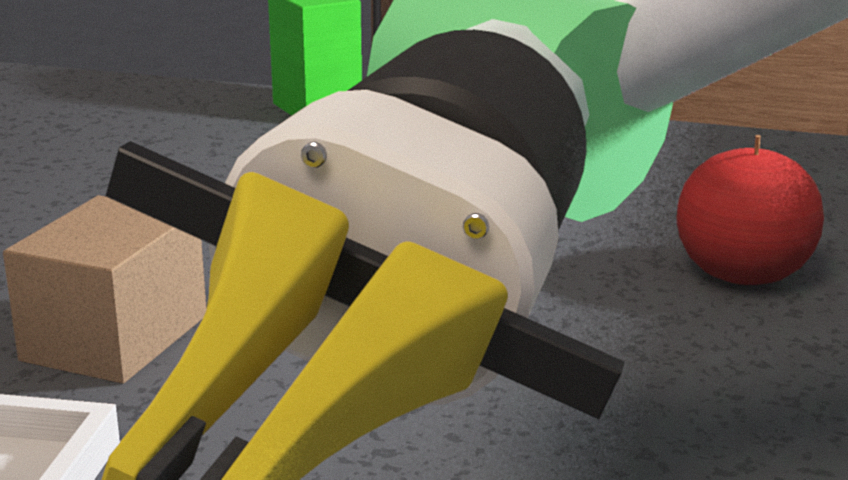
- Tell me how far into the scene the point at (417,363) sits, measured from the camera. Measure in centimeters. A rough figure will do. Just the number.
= 22
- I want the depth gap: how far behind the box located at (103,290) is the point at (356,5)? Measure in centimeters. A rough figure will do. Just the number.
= 35
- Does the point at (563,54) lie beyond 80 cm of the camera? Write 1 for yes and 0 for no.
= 0
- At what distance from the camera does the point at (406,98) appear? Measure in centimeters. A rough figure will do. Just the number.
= 28
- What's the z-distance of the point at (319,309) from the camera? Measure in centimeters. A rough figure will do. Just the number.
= 25
